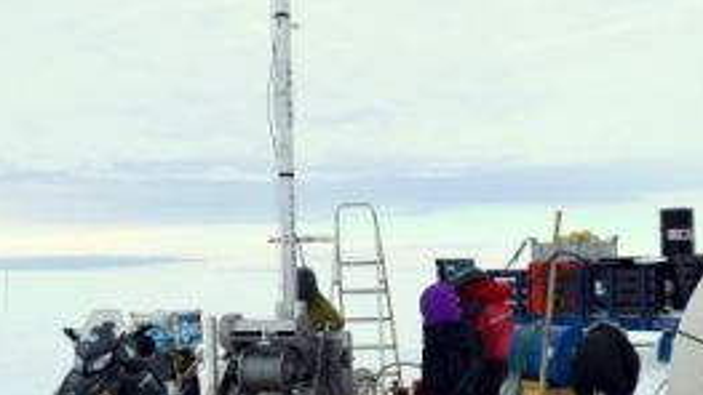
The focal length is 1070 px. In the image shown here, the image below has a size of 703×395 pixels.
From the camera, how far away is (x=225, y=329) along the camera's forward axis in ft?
23.2

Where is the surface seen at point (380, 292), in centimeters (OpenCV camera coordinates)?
(22, 70, 783)

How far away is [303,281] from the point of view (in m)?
7.23

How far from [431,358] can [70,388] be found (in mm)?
5455

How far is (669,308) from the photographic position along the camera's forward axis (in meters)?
19.3

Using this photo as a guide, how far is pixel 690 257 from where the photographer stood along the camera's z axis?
19.2m

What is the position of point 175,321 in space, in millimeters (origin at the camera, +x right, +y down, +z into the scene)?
(-2113, 1498, 12874)

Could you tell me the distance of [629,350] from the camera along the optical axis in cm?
1055

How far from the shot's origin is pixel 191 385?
351 inches

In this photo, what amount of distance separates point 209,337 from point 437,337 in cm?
152

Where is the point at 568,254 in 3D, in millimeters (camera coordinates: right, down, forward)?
(3880, 1036, 18999)

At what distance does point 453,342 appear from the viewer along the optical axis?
7.17 meters

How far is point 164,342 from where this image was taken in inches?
486

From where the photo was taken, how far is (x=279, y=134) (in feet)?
25.1

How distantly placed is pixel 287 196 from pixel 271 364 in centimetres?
130
